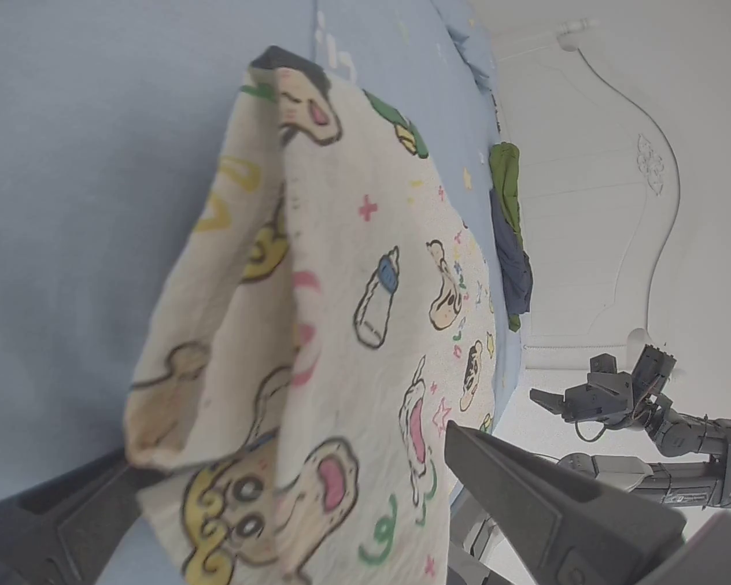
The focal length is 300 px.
The point at 512,125 is farther from the camera than the point at 181,185 by 102.1cm.
The point at 502,114 is farther from the camera than the point at 472,255 by 91.6cm.
The point at 486,64 is farther from the camera than the point at 475,305 by 54.1cm.
The range from the camera to the point at 492,169 is 71.0cm.
